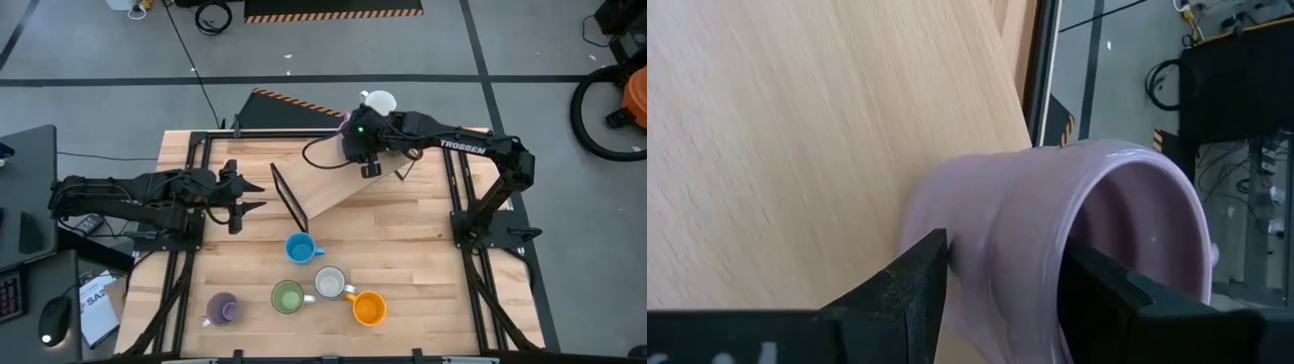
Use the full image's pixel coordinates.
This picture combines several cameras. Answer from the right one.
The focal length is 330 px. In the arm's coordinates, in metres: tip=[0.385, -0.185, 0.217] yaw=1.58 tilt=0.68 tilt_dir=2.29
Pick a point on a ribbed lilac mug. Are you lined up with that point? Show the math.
Ribbed lilac mug: pixel (1052, 232)
Going straight down, the gripper lands at: (909, 225)
Offset right in the picture: about -0.005 m, ignoring height (the point only appears right of the landing spot because of the viewpoint)
Offset up in the picture: about 0.004 m
Picture right, in the arm's axes = (cos(yaw), sin(yaw)) = (cos(1.58), sin(1.58)) = (-0.009, 1.000)
Picture up, in the arm's axes = (-sin(yaw), cos(yaw)) = (-1.000, -0.009)
Move = offset right * picture right + offset up * picture up = -0.005 * (-0.009, 1.000) + 0.004 * (-1.000, -0.009) = (-0.004, -0.005) m
Target = tip + move = (0.385, -0.185) + (-0.004, -0.005) = (0.381, -0.190) m
Distance to move = sqrt((-0.004)^2 + (-0.005)^2) = 0.006 m
Lined up (within 0.02 m)? 0.006 < 0.02, so yes
